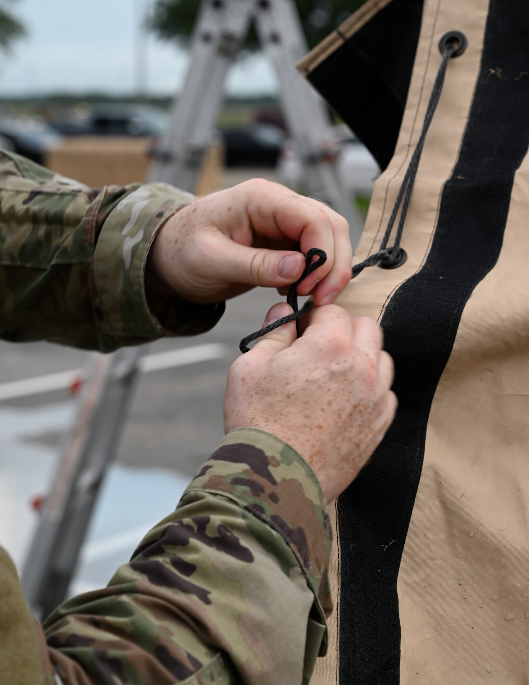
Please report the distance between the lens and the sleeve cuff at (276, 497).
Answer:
57.0 centimetres.
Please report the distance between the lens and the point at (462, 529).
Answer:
64.5 centimetres.
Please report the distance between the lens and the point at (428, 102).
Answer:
74.4 centimetres.
